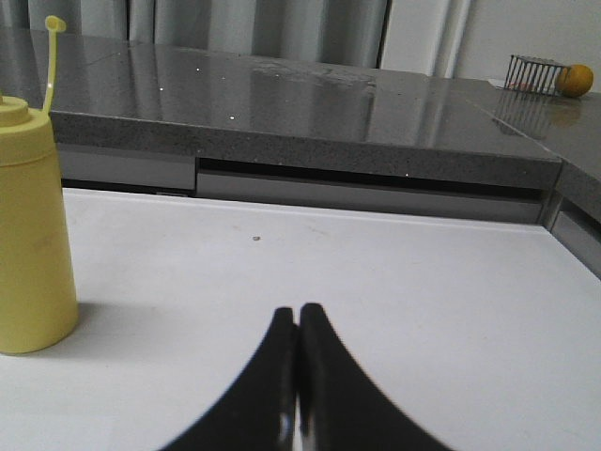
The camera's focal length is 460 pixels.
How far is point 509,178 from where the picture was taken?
Roughly 581 mm.
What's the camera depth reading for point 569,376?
Roughly 373 mm.
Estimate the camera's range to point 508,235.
Roughly 590 mm.
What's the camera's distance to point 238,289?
Roughly 428 mm.
